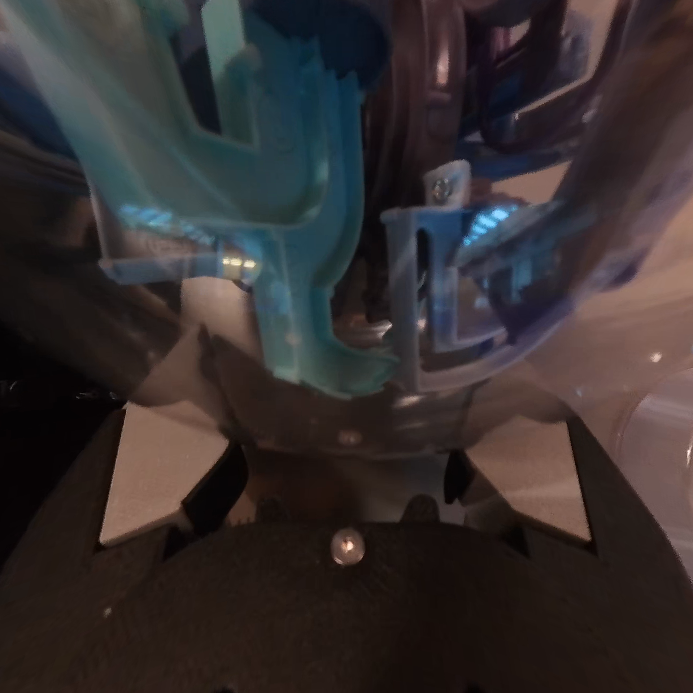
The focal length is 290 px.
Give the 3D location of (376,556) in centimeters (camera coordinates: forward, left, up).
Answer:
(4.9, -0.5, -3.5)

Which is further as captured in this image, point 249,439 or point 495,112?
point 249,439

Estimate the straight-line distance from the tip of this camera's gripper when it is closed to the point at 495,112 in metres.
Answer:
0.112

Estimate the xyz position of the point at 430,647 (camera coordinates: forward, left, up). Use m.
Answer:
(0.040, -0.011, -0.041)

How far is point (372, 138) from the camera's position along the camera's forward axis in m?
0.045

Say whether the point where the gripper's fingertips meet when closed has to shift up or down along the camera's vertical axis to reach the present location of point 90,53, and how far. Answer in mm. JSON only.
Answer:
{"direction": "up", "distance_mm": 21}

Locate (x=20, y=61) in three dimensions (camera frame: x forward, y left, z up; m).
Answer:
(0.038, 0.042, 0.037)

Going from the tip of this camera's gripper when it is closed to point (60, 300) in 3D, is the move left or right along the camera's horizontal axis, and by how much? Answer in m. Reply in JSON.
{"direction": "left", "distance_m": 0.054}

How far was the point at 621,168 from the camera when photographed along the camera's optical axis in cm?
4.4

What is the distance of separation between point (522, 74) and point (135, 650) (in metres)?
0.098

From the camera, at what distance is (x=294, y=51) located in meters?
0.039

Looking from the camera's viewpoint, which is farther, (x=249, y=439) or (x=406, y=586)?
(x=249, y=439)

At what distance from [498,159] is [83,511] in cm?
10.0

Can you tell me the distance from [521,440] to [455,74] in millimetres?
77

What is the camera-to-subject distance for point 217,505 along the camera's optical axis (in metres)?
0.066

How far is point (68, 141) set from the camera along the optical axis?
4.2 cm

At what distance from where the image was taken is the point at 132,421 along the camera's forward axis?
7.8 centimetres

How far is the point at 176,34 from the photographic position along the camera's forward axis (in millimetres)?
36

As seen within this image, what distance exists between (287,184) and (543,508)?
7.7 centimetres

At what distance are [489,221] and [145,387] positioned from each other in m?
0.078

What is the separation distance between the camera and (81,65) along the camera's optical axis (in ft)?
0.114

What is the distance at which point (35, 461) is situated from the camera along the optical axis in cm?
20.2

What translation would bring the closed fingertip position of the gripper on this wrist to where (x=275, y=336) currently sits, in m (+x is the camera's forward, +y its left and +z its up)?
(-0.101, 0.012, -0.012)
